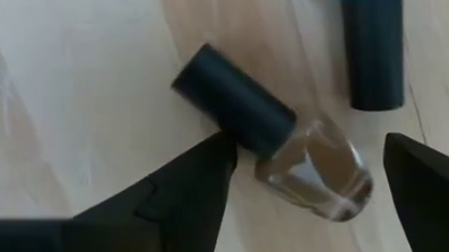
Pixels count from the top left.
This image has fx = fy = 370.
the depth at the black cap at 373,54? Give it in meters.
0.093m.
How far must the end effector travel sideways and vertically to aim directly at the black cap at 373,54? Give it in meters.
0.015m right / 0.030m up.
